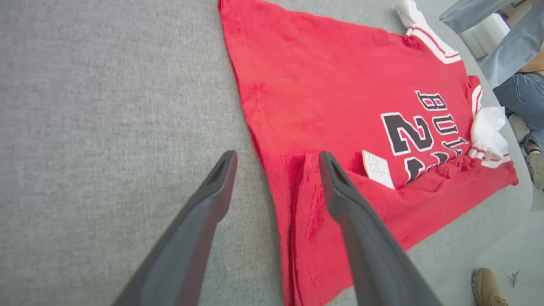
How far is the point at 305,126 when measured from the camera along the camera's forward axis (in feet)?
0.534

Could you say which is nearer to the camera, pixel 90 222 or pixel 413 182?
pixel 90 222

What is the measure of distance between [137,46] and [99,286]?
5.38 inches

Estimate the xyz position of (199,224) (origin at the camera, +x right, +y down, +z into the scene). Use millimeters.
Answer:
(-24, 27, 69)

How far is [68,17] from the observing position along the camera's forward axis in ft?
0.387

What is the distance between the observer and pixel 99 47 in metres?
0.120

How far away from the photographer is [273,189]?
0.441 feet

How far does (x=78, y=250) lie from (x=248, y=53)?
15.9 cm

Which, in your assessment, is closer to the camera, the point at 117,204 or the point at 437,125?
the point at 117,204

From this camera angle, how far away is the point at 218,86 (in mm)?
144

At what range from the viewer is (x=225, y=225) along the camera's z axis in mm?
123

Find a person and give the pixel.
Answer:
[520, 93]

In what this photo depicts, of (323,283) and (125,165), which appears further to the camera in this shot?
(323,283)

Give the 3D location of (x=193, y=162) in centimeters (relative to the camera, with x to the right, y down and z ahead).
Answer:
(-4.8, 1.0, 12.4)

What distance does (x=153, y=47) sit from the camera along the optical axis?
0.134 metres

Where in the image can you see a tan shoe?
(484, 284)

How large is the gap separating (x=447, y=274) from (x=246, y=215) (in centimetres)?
23.9

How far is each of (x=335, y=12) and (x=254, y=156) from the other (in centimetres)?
20.9

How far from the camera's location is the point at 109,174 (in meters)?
0.105
